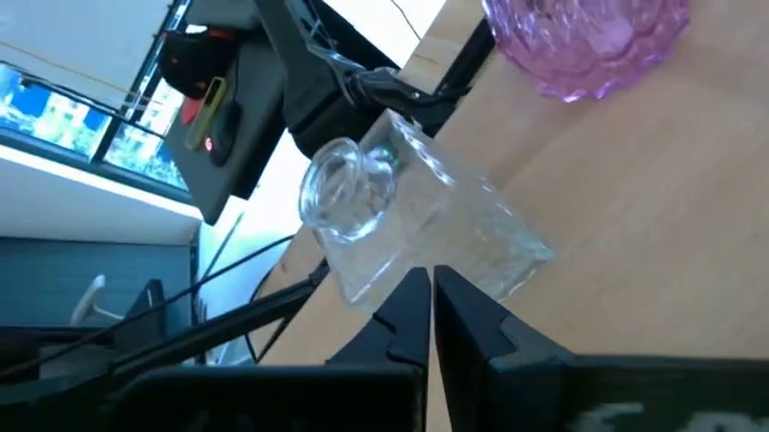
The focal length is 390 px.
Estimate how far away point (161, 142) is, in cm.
278.4
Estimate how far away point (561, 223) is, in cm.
15.7
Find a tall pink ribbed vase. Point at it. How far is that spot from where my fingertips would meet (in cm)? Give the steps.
Where the fingertips would meet: at (429, 283), depth ~ 10.9 cm
Tall pink ribbed vase: at (585, 43), depth ~ 14.4 cm
Forward = object depth - fingertip depth = 14.4 - 10.9 = 3.5 cm
Right of the fingertips ~ 6.2 cm
Down from the fingertips ~ -8.3 cm
Distance = sqrt(forward**2 + right**2 + down**2) = sqrt(3.5**2 + 6.2**2 + (-8.3)**2) = 10.9 cm
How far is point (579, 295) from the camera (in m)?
0.143
